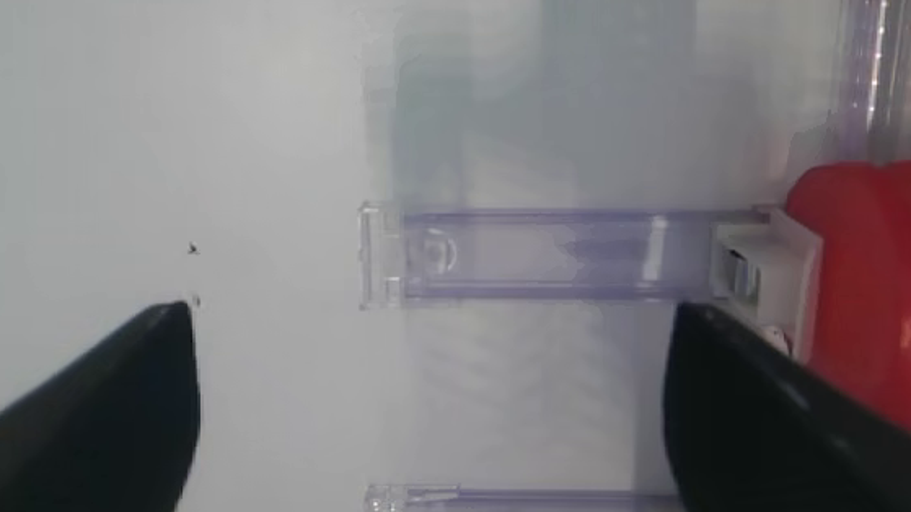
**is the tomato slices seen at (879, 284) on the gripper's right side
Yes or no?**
Yes.

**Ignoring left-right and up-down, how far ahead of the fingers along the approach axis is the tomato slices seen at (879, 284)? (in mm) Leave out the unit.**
83

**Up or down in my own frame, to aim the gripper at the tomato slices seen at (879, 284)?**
down

